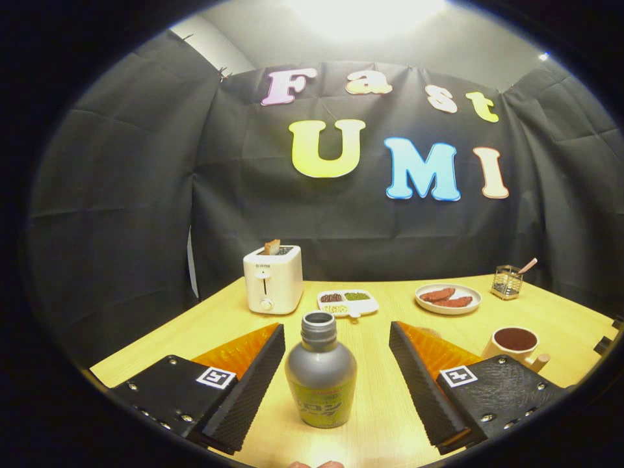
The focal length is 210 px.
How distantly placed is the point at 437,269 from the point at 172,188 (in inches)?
44.31

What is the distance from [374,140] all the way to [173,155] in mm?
825

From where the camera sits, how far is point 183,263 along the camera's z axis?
2.568 feet

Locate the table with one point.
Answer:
(384,416)

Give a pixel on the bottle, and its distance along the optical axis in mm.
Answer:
(320, 370), 117 mm

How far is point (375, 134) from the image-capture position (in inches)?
29.28

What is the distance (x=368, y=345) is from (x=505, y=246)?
896 millimetres

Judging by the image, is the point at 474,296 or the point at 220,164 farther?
the point at 220,164

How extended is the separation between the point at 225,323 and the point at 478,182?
107.2 cm

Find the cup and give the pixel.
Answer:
(514, 344)

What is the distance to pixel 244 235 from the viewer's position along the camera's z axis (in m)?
0.806

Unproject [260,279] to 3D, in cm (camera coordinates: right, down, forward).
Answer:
(-11.0, 10.8, 42.7)

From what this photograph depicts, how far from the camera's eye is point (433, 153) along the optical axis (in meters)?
0.719

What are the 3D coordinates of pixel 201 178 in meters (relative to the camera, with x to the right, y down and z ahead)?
(-0.487, -0.278, 0.815)

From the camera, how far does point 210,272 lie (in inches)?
32.97

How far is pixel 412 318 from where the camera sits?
0.395m

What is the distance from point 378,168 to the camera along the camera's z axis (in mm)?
739

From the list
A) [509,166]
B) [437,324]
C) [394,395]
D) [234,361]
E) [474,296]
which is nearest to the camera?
[234,361]

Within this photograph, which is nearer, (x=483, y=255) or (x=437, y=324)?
(x=437, y=324)

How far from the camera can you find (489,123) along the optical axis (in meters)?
0.679
